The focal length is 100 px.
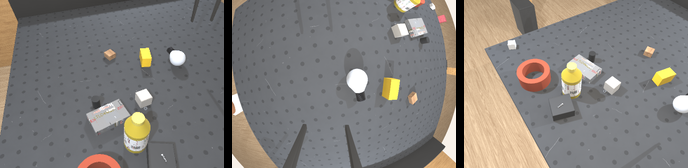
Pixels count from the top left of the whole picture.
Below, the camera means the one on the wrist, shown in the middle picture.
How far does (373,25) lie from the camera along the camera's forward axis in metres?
0.264

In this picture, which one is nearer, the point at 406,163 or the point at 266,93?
the point at 266,93

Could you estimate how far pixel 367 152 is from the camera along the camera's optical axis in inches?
14.05

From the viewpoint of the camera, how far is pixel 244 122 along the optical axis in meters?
1.030

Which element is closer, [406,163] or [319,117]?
[319,117]

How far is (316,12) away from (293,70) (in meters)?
0.190

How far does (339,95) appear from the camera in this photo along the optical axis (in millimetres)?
287

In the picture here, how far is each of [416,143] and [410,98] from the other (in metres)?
0.396

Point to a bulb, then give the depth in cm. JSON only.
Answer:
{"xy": [357, 83], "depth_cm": 23.1}

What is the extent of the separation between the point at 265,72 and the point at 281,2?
9.92 inches

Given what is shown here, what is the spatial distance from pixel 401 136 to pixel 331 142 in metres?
0.342

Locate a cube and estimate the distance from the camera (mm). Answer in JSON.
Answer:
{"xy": [399, 30], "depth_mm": 242}

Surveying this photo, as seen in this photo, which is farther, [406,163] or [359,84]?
[406,163]

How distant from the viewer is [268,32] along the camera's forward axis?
21.4cm

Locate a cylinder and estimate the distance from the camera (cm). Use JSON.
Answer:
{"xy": [424, 40], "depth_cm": 27.5}

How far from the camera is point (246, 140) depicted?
109.0cm

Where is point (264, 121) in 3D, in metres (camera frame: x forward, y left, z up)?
(0.263, 0.296, -0.144)

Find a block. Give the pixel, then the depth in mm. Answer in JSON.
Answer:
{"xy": [390, 88], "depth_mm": 263}

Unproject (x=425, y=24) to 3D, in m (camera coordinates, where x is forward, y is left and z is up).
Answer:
(0.295, -0.407, 0.280)

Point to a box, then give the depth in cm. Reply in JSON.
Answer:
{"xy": [416, 26], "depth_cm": 26.4}

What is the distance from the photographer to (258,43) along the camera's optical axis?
21.4cm

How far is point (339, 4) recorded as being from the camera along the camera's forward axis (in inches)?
9.28
